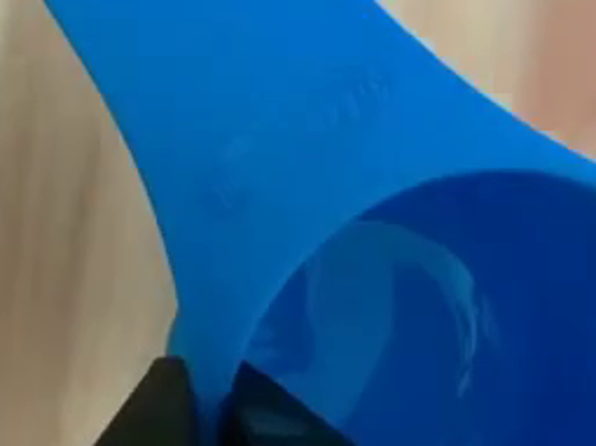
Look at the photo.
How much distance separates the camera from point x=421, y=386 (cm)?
14.5
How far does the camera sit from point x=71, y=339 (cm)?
18.4
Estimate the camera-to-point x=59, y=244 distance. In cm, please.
18.2
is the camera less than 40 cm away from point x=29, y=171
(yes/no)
Yes.
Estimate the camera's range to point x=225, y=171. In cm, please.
9.7
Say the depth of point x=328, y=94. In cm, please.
10.0
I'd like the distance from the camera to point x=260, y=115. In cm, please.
9.8
